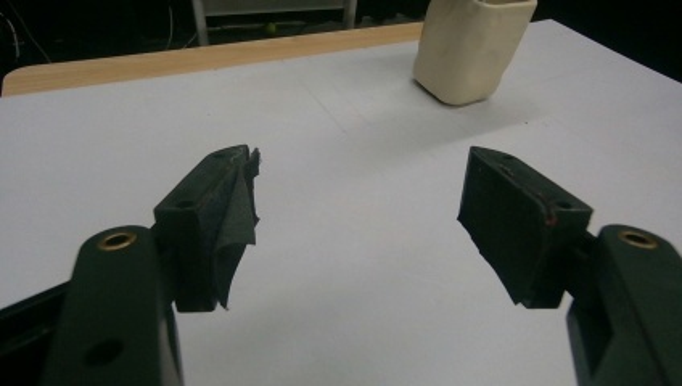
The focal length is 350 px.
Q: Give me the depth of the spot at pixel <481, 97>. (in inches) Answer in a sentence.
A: In camera coordinates, the spot at pixel <481, 97> has a depth of 15.5 in.
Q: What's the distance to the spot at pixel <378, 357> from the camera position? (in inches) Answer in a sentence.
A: The estimated depth of the spot at pixel <378, 357> from the camera is 7.7 in.
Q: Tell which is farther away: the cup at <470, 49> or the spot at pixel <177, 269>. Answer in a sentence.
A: Ranking the cup at <470, 49> and the spot at pixel <177, 269> by depth, the farther comes out as the cup at <470, 49>.
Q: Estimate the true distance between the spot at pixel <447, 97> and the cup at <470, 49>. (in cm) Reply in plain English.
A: Straight-line distance, the spot at pixel <447, 97> to the cup at <470, 49>: 5.6 cm.
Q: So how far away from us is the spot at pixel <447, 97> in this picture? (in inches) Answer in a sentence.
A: In camera coordinates, the spot at pixel <447, 97> has a depth of 14.8 in.
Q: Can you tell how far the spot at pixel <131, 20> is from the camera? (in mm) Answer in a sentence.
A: The spot at pixel <131, 20> lies at roughly 1325 mm from the camera.
